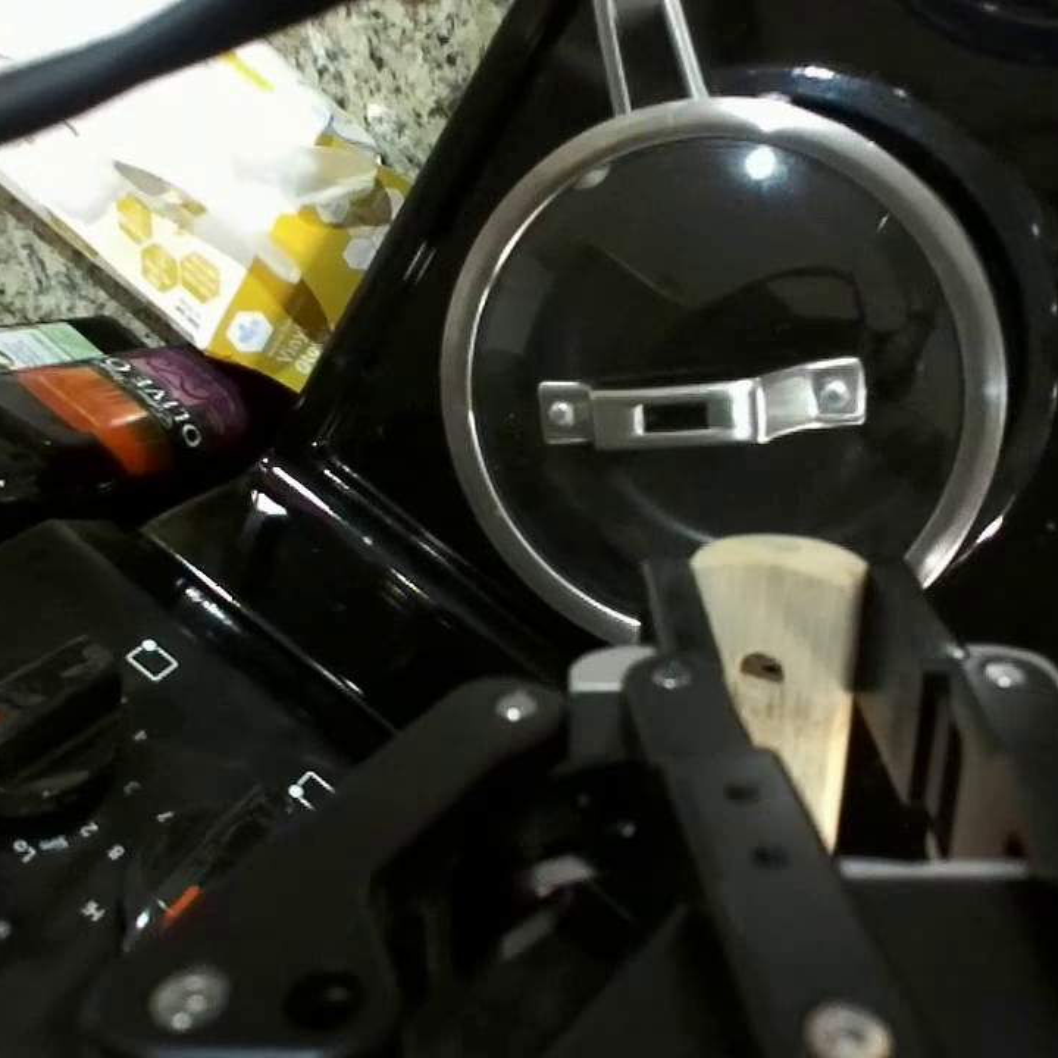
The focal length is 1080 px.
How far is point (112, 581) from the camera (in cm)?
38.5
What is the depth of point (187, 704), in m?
0.363
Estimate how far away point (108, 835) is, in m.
0.322
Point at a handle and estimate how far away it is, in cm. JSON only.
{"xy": [800, 398], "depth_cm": 30.8}
